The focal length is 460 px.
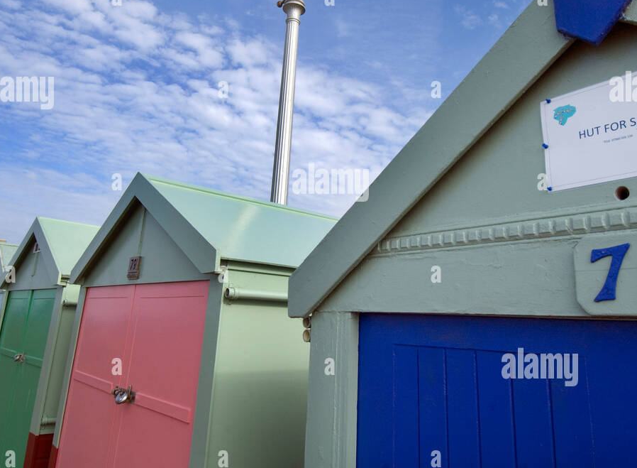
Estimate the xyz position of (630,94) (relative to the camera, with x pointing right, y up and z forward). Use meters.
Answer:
(1.25, 0.56, 1.80)

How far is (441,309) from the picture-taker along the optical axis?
2321 millimetres

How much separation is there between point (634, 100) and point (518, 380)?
127 cm

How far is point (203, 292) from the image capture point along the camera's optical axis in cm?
394

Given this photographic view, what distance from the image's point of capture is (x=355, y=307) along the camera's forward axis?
273 centimetres

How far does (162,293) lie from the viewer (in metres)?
4.51

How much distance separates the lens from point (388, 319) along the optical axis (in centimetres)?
263

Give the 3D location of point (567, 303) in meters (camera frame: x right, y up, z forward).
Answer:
(1.02, -0.29, 1.89)

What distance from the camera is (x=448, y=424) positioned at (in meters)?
2.29

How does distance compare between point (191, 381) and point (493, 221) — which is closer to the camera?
point (493, 221)

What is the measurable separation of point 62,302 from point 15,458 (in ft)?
8.15

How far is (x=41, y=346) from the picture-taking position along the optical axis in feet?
24.0

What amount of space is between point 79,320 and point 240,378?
11.0 feet

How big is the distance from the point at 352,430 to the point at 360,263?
0.95 meters

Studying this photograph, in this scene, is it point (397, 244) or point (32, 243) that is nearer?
point (397, 244)

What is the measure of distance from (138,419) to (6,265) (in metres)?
7.33

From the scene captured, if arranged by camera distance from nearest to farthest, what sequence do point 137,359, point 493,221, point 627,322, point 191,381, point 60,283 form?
point 627,322
point 493,221
point 191,381
point 137,359
point 60,283

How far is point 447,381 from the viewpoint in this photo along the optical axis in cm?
232

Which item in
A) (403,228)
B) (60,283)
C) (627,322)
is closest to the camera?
(627,322)

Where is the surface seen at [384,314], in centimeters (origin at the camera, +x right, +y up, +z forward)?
(38, -46, 267)

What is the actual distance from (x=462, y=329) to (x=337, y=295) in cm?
83

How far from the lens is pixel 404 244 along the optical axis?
2.55m

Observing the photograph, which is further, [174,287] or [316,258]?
[174,287]
